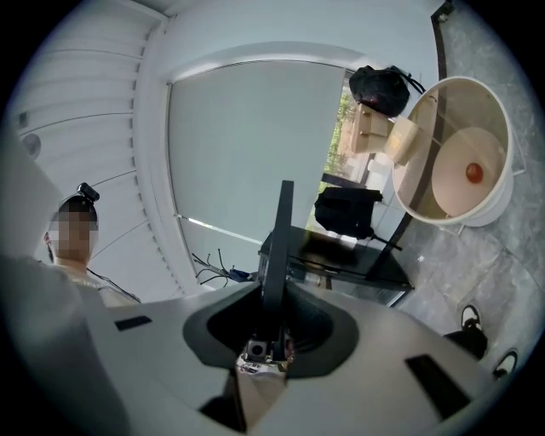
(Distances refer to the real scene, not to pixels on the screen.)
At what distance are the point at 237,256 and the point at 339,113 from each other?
192.5 centimetres

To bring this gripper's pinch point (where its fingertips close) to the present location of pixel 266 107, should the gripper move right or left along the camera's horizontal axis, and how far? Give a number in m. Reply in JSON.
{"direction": "left", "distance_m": 0.053}

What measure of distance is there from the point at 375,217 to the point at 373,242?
0.22m

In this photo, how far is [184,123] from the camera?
975 millimetres

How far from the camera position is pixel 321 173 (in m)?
0.93

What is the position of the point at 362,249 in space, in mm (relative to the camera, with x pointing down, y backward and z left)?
(232, -818, -647)

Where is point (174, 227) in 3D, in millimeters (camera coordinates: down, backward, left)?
(141, -1615, 1475)

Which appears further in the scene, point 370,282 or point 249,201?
point 249,201

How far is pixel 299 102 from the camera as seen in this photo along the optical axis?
0.73 metres

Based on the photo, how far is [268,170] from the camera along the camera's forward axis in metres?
1.02

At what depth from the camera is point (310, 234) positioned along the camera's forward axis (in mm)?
905

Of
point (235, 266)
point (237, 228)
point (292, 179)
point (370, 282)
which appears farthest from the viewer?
point (235, 266)

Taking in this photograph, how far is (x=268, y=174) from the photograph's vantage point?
1.04m

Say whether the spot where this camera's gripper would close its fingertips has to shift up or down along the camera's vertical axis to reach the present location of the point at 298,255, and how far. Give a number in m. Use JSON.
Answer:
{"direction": "down", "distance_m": 0.155}

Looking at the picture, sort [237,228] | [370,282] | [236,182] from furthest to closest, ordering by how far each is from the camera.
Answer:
[237,228]
[236,182]
[370,282]

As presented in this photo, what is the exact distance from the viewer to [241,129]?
2.999 ft

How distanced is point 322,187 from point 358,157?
0.45 meters

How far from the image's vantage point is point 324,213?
0.82m

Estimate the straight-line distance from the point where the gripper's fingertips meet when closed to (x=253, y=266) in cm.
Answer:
165.7

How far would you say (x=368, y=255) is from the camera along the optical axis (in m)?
0.76

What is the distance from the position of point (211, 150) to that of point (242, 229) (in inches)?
33.87

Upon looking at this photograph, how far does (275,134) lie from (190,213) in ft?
4.52

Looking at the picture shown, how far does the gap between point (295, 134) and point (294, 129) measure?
0.128 ft

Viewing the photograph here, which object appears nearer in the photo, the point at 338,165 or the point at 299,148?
the point at 299,148

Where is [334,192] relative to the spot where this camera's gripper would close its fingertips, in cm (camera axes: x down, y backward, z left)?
(-22.3, -67.2, -39.8)

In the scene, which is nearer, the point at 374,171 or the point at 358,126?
the point at 358,126

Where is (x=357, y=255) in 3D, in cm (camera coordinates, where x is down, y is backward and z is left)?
(25.1, -75.0, -55.4)
